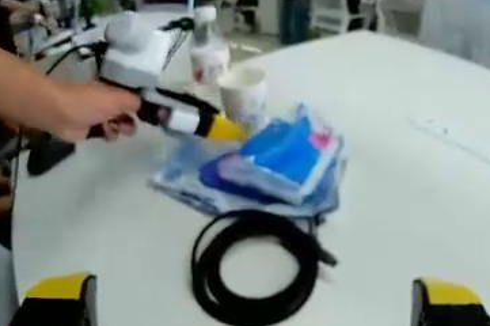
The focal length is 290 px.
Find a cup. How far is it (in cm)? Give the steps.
Location: (250, 114)
Endpoints: (221, 100), (265, 100)
Span in the image = 265 - 221 = 44 px
Physical span ≈ 5.8 cm
Depth = focal length · physical span / span in the image = 290 · 5.8 / 44 = 38.2 cm
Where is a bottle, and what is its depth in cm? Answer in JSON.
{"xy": [211, 50], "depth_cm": 39.6}
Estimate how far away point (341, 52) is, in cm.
74.0
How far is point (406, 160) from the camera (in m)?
0.335
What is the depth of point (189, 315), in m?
0.200
